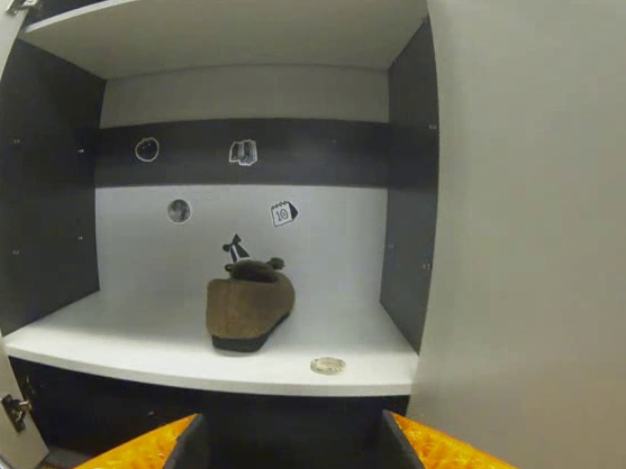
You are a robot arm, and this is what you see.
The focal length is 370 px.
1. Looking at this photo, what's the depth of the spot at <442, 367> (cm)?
approx. 26.4 cm
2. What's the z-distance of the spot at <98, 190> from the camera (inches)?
approx. 20.8 in
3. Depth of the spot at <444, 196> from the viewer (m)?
approx. 0.303 m
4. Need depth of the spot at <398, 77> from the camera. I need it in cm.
approx. 47.2 cm
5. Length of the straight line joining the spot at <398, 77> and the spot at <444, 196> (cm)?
approx. 28.0 cm
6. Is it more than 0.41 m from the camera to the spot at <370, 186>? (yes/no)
yes
